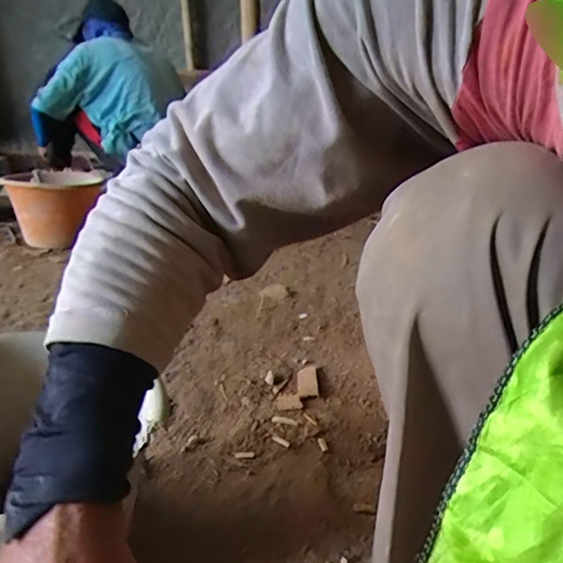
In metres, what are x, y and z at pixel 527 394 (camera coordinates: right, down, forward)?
(0.065, 0.030, 0.129)

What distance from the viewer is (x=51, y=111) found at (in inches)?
62.08

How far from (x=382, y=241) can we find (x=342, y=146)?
0.220 feet

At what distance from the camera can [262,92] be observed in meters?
0.282

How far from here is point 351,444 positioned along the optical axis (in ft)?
2.352

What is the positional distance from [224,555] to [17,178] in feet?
4.065

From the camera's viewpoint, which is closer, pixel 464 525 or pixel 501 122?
pixel 464 525

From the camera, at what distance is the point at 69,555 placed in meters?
0.210

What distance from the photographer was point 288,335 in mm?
1006

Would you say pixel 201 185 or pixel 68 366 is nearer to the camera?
pixel 68 366

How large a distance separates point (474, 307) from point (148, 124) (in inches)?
69.36

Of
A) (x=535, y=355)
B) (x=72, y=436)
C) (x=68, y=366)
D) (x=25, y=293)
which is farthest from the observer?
(x=25, y=293)

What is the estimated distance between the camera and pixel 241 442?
70.7cm

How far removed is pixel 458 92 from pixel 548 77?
43mm

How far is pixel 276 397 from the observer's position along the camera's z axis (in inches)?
32.18

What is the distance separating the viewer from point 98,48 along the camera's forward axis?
1713mm

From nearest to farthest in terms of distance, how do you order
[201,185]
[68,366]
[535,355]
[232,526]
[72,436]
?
[535,355] < [72,436] < [68,366] < [201,185] < [232,526]

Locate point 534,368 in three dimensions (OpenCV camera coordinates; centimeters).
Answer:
(6.7, 2.3, 12.9)

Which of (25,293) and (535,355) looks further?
(25,293)

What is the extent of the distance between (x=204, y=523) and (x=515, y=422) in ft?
1.724

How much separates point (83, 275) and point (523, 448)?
0.783ft

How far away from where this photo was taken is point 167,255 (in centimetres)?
29.6

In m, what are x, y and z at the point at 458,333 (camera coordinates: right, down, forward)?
(0.079, 0.023, 0.215)
